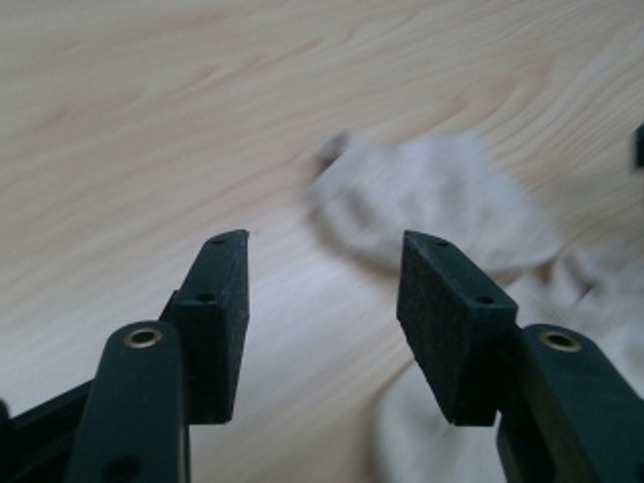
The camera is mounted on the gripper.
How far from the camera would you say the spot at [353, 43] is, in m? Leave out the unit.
0.320
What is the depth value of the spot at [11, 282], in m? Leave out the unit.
0.165
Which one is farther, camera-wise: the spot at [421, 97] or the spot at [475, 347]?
spot at [421, 97]
